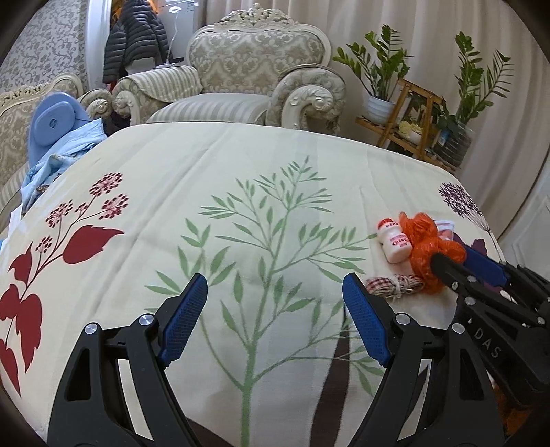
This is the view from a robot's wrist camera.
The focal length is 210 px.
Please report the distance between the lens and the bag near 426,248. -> approximately 140 mm
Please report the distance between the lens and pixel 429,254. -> approximately 135 mm
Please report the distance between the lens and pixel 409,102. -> approximately 806 mm
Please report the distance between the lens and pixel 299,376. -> approximately 103 mm
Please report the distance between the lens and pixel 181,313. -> approximately 78 mm
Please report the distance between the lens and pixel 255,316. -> approximately 130 mm
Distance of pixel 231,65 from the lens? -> approximately 1172 mm
